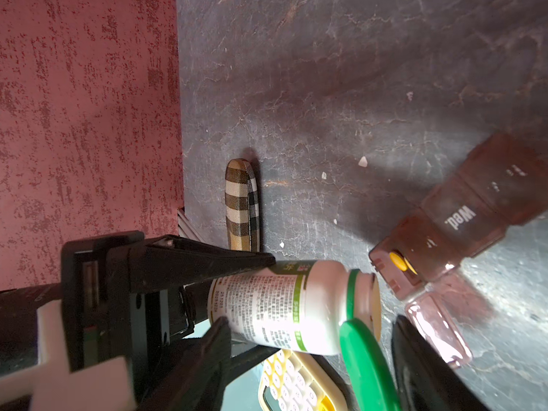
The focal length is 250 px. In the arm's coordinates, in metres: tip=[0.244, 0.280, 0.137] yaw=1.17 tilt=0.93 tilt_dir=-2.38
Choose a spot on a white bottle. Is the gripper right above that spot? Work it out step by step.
White bottle: pixel (288, 305)
Going straight down, the gripper lands at: (427, 260)
Offset right in the picture ≈ -0.038 m
Offset up in the picture ≈ -0.015 m
Picture right, in the arm's axes = (cos(yaw), sin(yaw)) = (cos(1.17), sin(1.17)) = (0.390, 0.921)
Picture up, in the arm's axes = (-sin(yaw), cos(yaw)) = (-0.921, 0.390)
Move = offset right × picture right + offset up × picture up = -0.038 × (0.390, 0.921) + (-0.015) × (-0.921, 0.390) = (-0.001, -0.041) m
New position = tip + move = (0.244, 0.280) + (-0.001, -0.041) = (0.243, 0.239) m
Length of the move = √((-0.001)² + (-0.041)²) = 0.041 m
Lined up (within 0.02 m)? 0.041 ≥ 0.02, so no
